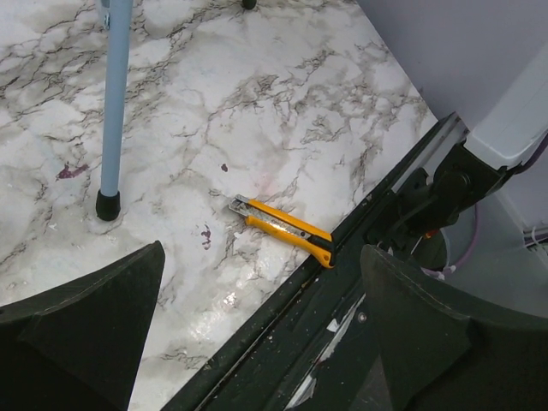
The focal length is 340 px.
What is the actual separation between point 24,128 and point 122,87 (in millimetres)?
121

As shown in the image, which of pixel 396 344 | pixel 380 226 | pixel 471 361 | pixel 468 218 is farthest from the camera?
pixel 468 218

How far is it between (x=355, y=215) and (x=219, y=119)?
21.7 centimetres

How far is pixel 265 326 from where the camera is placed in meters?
0.345

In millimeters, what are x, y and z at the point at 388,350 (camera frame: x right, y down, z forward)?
(38, 48, 114)

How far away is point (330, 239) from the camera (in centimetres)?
39.8

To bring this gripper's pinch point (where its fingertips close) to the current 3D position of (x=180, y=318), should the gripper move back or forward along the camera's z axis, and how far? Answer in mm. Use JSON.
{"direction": "forward", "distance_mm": 155}

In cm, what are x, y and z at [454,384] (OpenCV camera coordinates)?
(3.9, 3.8, 7.3)

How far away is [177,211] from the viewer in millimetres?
332

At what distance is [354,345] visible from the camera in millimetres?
389

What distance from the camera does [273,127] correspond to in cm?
42.7

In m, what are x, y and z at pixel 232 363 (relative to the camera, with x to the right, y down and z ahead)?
(-0.042, 0.146, 0.317)

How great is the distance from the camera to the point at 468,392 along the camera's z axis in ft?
0.226

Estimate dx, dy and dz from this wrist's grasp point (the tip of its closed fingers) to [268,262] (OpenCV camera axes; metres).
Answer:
(-0.002, 0.039, 0.218)

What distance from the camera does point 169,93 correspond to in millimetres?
365

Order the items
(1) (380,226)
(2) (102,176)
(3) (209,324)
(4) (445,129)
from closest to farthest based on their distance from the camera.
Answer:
1. (2) (102,176)
2. (3) (209,324)
3. (1) (380,226)
4. (4) (445,129)

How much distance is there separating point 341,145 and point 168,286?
0.307 m

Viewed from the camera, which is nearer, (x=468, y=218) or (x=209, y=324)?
(x=209, y=324)

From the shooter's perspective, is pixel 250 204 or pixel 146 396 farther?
pixel 250 204

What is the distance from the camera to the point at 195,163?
357 millimetres

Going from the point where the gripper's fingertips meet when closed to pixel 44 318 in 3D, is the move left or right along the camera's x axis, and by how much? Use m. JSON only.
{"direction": "left", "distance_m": 0.045}

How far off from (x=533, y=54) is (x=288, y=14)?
1.336ft

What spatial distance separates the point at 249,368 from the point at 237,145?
239 millimetres

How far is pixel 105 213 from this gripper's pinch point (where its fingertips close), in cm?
19.2

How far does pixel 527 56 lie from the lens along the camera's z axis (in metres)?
0.552

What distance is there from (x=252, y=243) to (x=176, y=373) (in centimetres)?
14.3

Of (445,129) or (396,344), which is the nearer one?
(396,344)
